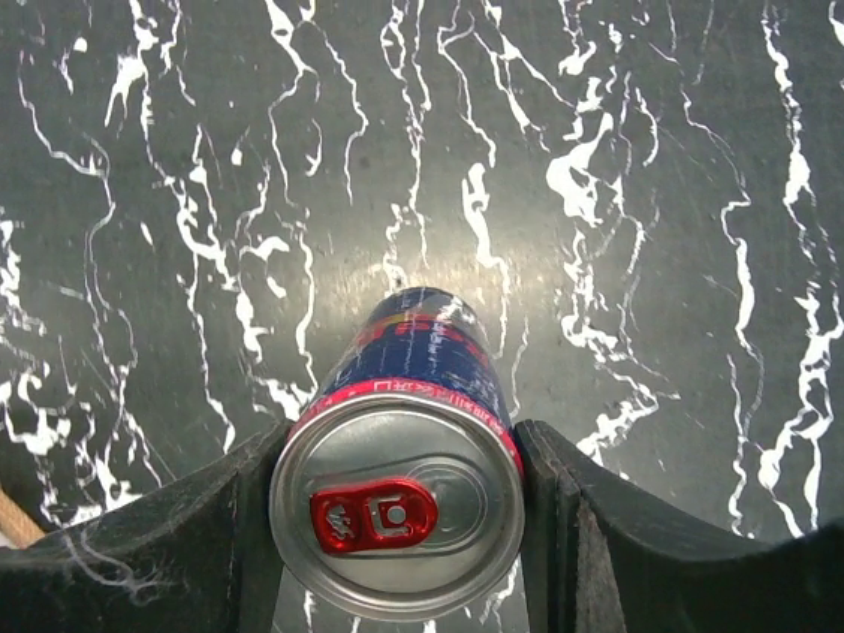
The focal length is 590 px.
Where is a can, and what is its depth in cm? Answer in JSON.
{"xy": [398, 482], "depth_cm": 11.2}
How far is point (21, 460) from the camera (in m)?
0.30
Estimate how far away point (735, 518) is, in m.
0.33
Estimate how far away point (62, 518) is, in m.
0.30
